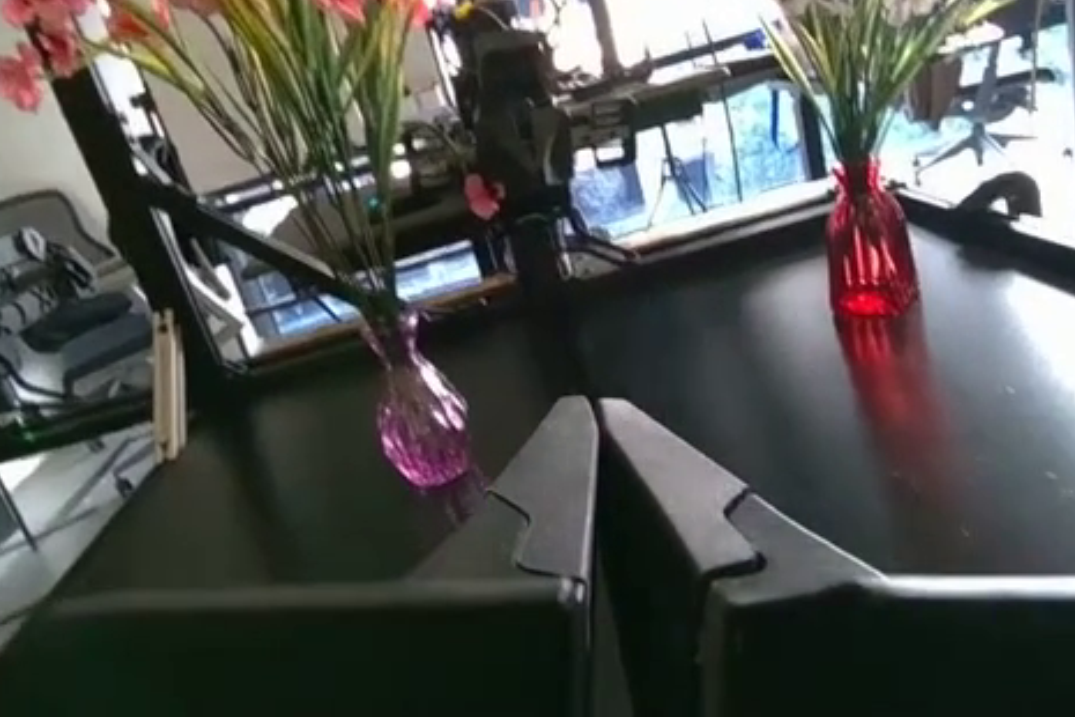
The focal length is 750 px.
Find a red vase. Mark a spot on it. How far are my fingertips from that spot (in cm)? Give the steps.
Where the fingertips would meet: pixel (606, 430), depth ≈ 10.9 cm
Red vase: pixel (872, 262), depth ≈ 54.9 cm
Forward = object depth - fingertip depth = 54.9 - 10.9 = 44.0 cm
Right of the fingertips ≈ 23.9 cm
Down from the fingertips ≈ -4.8 cm
Straight-line distance = sqrt(forward^2 + right^2 + down^2) = sqrt(44.0^2 + 23.9^2 + (-4.8)^2) = 50.3 cm
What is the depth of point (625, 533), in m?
0.085
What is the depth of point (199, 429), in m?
0.722
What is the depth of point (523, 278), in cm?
76.5
